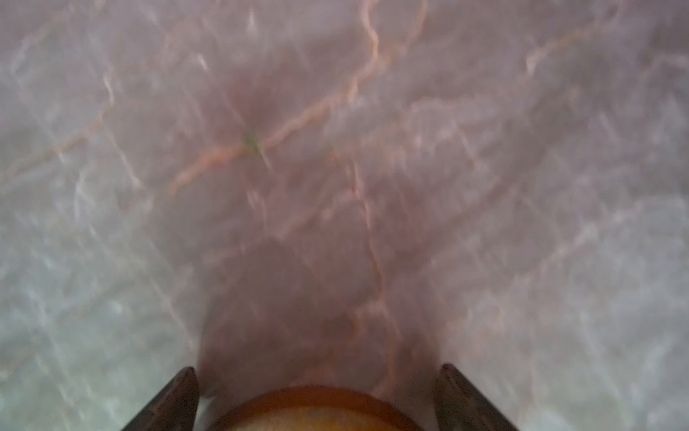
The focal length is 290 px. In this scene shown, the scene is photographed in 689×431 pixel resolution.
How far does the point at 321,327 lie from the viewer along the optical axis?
0.098 metres

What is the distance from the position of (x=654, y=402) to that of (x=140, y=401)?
0.169 metres

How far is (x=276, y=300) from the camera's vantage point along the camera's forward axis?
0.316ft

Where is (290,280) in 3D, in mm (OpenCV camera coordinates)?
(-18, 20, 97)

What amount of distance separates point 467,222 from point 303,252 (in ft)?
0.181

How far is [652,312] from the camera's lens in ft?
0.352

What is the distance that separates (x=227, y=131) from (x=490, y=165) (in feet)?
0.290

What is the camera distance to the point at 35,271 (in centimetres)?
9.0

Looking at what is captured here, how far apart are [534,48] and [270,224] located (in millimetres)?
103

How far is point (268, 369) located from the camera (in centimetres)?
9.6

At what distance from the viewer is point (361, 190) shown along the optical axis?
0.100 metres

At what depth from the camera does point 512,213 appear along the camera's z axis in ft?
0.341

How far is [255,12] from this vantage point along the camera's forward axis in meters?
0.098

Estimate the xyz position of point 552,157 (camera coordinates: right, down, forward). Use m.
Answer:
(0.068, -0.018, 0.105)

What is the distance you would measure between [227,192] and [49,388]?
88 mm

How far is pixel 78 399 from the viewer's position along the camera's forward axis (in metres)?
0.090

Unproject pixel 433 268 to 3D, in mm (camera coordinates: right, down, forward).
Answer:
(29, 16, 101)

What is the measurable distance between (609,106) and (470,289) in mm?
72
